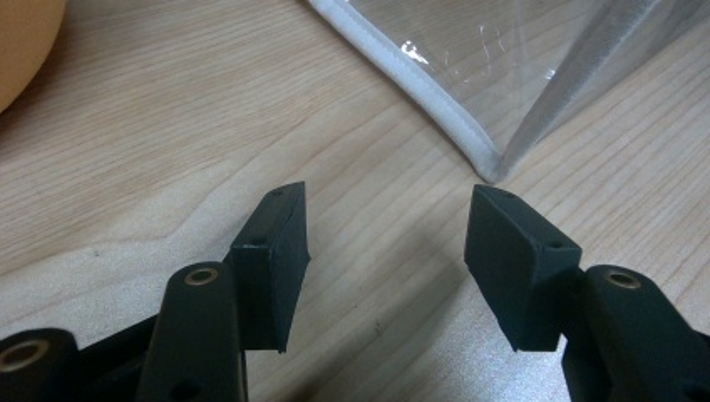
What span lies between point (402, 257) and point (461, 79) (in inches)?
3.19

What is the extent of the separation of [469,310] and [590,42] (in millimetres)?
76

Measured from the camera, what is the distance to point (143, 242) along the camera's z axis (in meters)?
0.106

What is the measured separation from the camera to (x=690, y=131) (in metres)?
0.149

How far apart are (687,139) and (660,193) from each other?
0.034 m

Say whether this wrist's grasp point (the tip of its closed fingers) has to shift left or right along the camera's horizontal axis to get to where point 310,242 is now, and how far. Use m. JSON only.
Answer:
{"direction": "left", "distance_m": 0.023}

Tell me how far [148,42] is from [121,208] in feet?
0.232

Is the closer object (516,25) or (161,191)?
(161,191)

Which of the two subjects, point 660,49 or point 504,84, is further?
point 660,49

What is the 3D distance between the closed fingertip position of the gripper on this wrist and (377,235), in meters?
0.004

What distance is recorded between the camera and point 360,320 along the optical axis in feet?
0.338

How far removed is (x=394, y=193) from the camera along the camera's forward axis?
4.80 inches

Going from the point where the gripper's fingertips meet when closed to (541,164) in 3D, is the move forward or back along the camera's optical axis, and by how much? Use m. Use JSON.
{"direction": "forward", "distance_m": 0.020}

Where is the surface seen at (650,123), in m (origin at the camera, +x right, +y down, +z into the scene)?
(0.122, -0.032, 0.149)

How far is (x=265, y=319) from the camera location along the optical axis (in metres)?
0.072

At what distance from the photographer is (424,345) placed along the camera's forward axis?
0.102 meters

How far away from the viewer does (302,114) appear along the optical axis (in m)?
0.132

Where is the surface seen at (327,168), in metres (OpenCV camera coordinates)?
(-0.009, -0.011, 0.123)

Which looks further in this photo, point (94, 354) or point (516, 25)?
point (516, 25)

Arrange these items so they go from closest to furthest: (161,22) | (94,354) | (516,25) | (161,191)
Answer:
(94,354)
(161,191)
(161,22)
(516,25)

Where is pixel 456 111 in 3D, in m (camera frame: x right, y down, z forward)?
(0.037, -0.033, 0.132)

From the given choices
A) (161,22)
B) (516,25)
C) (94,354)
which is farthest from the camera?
(516,25)

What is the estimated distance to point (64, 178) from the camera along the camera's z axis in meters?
0.112

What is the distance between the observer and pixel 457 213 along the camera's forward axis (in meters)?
0.121

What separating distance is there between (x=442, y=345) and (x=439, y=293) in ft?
0.048

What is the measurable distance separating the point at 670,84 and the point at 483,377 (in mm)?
157

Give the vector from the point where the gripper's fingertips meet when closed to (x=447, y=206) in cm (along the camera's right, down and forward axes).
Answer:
(2.1, -0.6, 0.8)
